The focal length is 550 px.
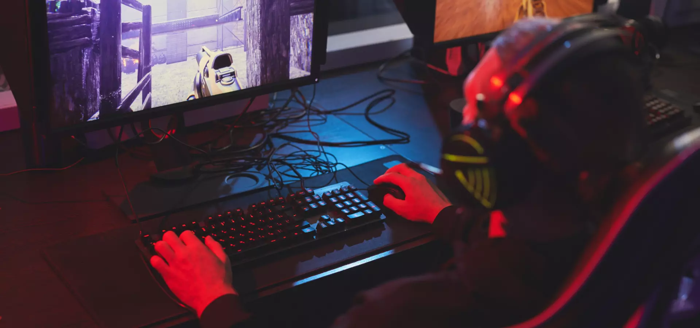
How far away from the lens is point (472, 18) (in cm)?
153

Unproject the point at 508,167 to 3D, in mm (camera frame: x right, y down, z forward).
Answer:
(170, 4, 596)

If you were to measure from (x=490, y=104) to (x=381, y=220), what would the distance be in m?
0.45

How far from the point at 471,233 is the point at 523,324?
32cm

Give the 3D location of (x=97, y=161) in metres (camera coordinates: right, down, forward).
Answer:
(-0.56, 0.00, 1.22)

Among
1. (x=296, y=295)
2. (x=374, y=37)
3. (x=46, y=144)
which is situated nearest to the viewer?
(x=296, y=295)

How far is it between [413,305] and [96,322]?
0.43 m

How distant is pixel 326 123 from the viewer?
1422 millimetres

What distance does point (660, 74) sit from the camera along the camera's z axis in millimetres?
1739

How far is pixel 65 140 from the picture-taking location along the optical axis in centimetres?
119

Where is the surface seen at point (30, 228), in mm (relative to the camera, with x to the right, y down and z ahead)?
(-559, 113, 971)

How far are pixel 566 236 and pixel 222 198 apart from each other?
67 centimetres

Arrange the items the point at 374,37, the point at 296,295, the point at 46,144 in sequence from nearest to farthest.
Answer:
the point at 296,295, the point at 46,144, the point at 374,37

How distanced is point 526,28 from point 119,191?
848 mm

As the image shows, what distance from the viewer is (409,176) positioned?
3.50 ft

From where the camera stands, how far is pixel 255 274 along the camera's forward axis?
2.78 feet

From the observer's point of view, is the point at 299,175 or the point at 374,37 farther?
the point at 374,37

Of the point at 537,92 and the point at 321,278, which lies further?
the point at 321,278

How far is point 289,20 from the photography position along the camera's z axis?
116cm

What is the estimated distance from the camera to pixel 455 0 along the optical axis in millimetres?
1472

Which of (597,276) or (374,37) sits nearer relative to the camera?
(597,276)

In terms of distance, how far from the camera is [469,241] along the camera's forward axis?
0.87 meters

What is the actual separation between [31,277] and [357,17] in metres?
1.40
